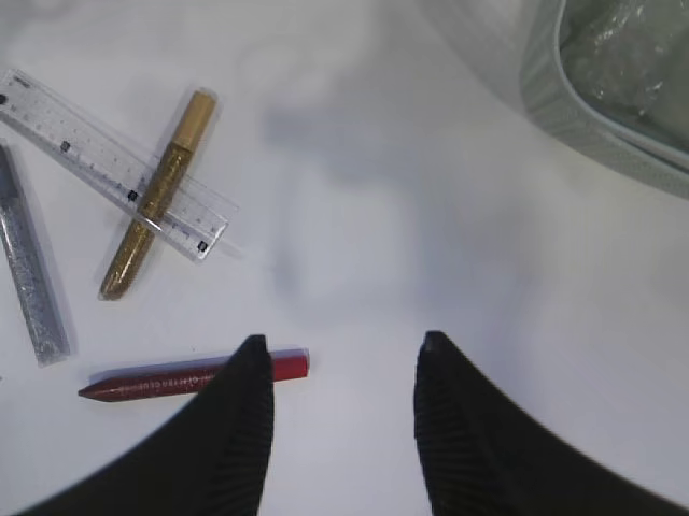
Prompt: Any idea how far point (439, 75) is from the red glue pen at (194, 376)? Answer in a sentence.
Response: Between point (439, 75) and the red glue pen at (194, 376), the distance is 22.4 cm.

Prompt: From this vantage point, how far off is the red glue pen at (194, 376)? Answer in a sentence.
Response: The z-distance from the camera to the red glue pen at (194, 376) is 30.4 cm.

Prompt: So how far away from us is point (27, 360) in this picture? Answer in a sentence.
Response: Relative to the camera, point (27, 360) sits at a depth of 31.6 cm.

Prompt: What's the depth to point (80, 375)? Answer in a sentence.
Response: The z-distance from the camera to point (80, 375) is 31.6 cm.

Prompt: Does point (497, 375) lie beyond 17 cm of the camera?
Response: yes

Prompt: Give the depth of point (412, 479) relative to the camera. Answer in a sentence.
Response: The camera sees point (412, 479) at a depth of 31.2 cm.

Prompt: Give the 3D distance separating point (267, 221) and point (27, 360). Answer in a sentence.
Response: From point (267, 221) to point (27, 360) it is 16.5 cm.

